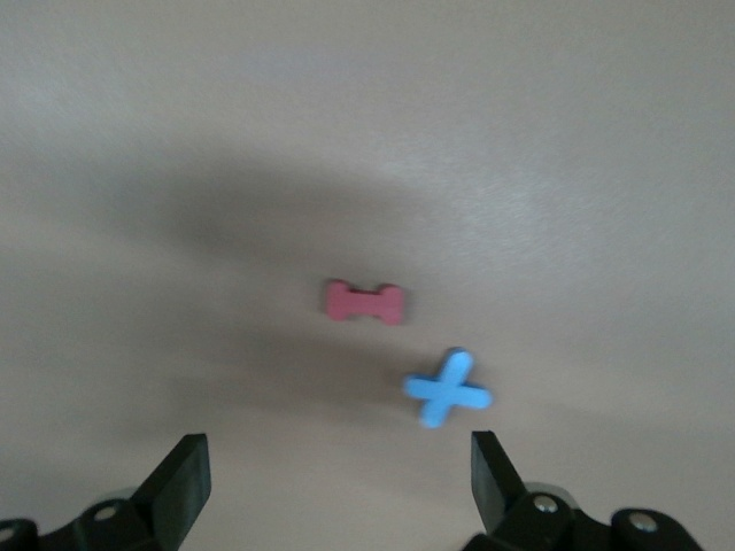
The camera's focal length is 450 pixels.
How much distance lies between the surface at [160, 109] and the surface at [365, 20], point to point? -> ~3.7 inches
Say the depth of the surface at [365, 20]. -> ~7.2 inches
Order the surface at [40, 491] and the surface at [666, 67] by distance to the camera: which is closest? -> the surface at [666, 67]
